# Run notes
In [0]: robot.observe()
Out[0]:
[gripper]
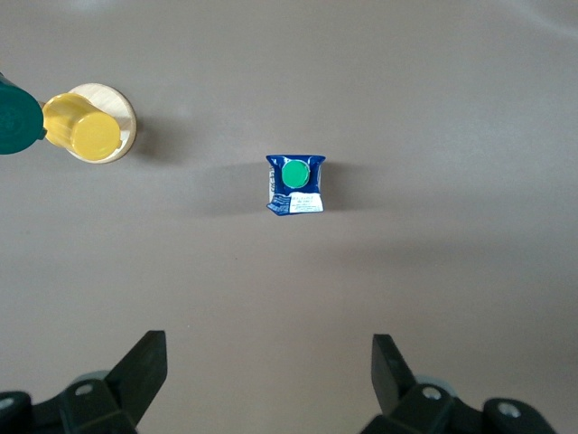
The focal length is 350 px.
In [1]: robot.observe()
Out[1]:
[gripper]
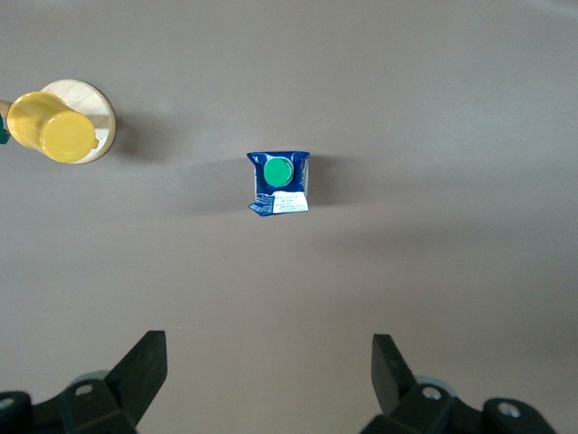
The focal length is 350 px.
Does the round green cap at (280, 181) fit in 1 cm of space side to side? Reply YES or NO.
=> NO.
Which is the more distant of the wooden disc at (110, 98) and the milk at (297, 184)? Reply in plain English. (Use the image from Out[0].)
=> Comparing the wooden disc at (110, 98) with the milk at (297, 184), the object at greater depth is the wooden disc.
